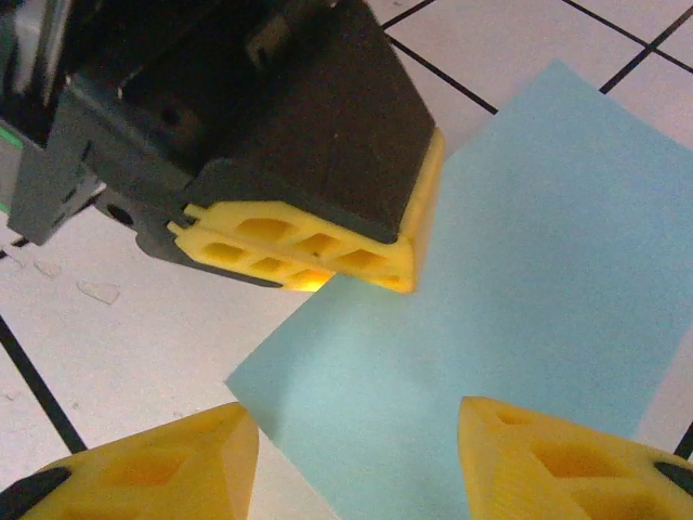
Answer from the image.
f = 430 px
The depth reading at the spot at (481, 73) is 20cm.
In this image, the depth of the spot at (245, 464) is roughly 9cm.
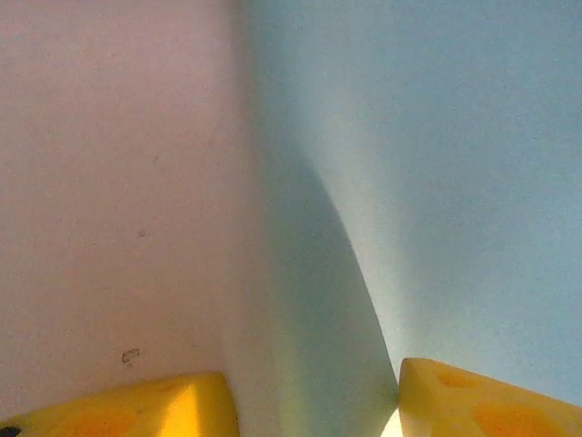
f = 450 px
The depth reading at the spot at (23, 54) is 7cm.
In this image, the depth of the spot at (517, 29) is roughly 9cm.
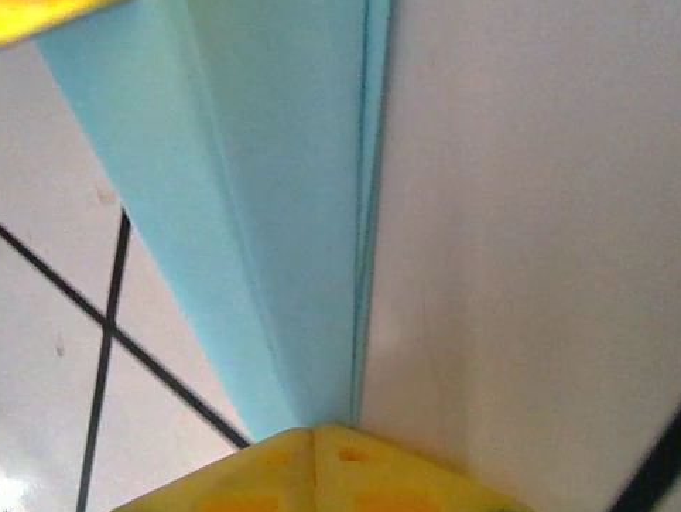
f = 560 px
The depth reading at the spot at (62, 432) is 15cm.
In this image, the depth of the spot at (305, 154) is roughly 9cm.
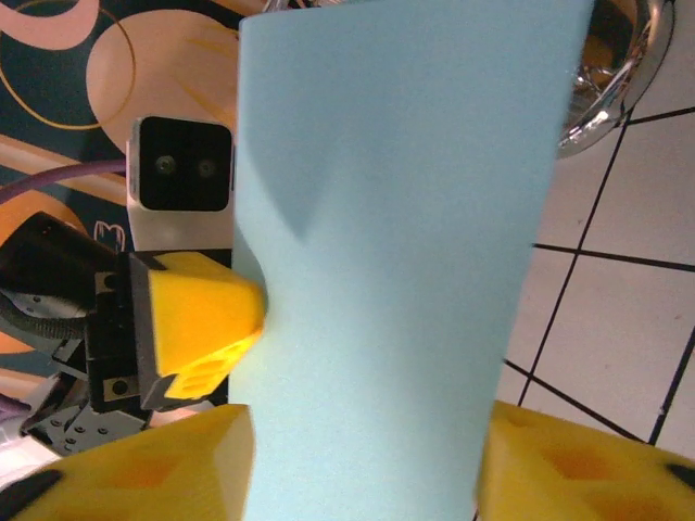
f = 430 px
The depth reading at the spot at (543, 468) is 6cm.
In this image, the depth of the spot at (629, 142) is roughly 30cm.
